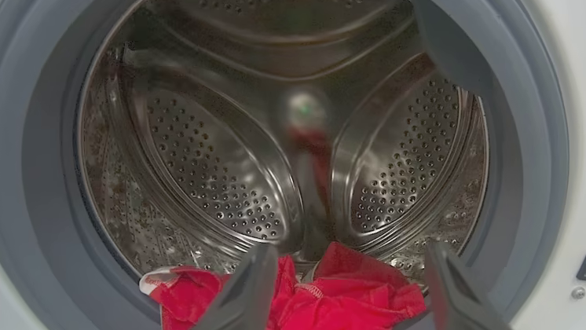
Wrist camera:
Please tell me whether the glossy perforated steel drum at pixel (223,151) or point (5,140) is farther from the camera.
the glossy perforated steel drum at pixel (223,151)
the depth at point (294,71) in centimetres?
52.2 centimeters
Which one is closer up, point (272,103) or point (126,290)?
point (126,290)
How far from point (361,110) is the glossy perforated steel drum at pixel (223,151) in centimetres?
20.3 centimeters
